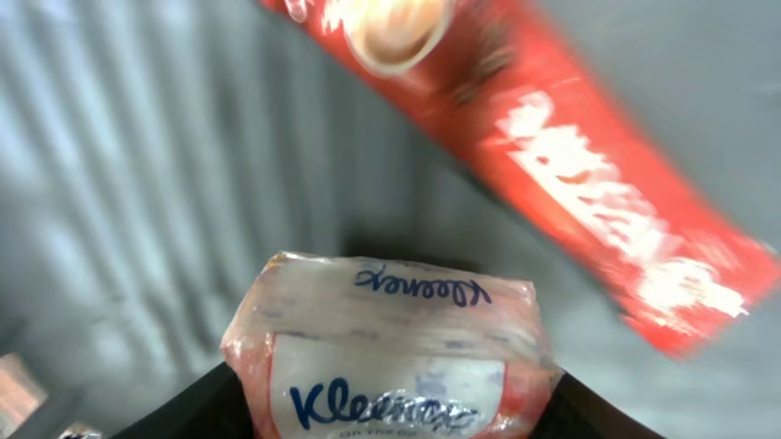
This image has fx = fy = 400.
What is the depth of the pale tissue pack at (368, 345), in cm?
7.1
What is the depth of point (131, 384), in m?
0.124
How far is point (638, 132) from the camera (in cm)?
8.3
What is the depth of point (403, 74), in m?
0.069
